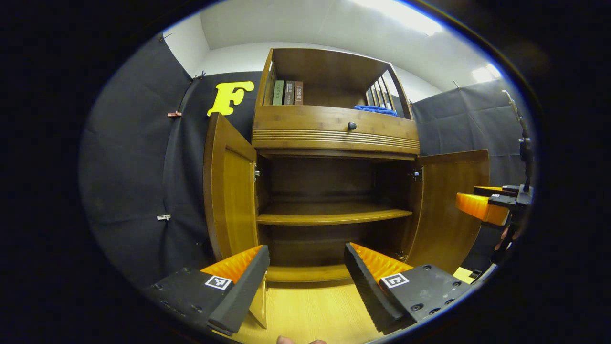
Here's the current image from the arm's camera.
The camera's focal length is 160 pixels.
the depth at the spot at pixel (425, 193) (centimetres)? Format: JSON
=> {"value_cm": 38.8}
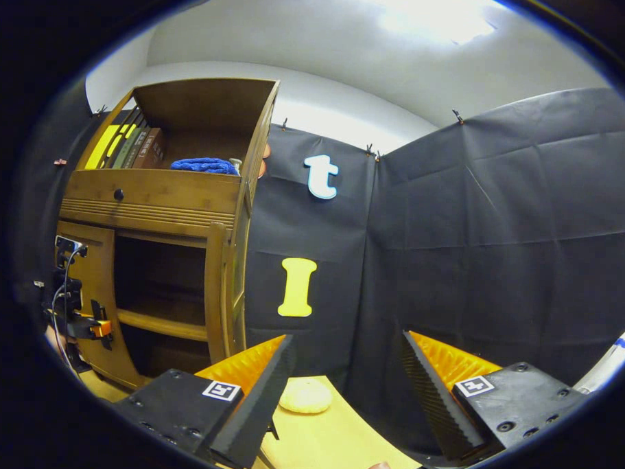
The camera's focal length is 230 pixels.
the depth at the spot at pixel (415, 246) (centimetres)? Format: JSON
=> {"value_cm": 85.6}
